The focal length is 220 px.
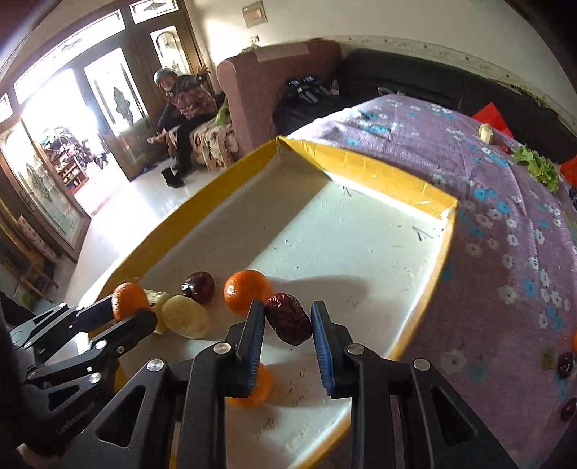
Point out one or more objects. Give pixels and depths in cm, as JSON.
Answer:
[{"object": "wrinkled red date", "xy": [287, 318], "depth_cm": 11.4}]

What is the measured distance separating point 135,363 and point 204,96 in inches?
83.28

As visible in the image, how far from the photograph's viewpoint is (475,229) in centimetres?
17.6

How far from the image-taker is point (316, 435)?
0.107 metres

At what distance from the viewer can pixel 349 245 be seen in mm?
193

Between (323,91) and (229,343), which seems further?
(323,91)

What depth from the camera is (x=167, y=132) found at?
6.197ft

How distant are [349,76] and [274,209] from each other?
58.78 inches

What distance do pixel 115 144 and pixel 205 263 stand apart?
2.931m

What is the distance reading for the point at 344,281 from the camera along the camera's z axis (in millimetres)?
174

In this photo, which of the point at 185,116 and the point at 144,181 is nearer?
the point at 185,116

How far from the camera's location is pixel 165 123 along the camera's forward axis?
72.63 inches

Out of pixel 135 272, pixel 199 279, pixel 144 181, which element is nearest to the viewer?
pixel 199 279

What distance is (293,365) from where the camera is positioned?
0.141m

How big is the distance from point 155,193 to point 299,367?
2.251 m

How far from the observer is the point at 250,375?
0.071 meters

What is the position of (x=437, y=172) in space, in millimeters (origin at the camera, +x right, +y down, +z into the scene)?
(200, -101, 228)

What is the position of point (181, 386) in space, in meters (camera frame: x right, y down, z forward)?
(-0.038, 0.050, 0.063)
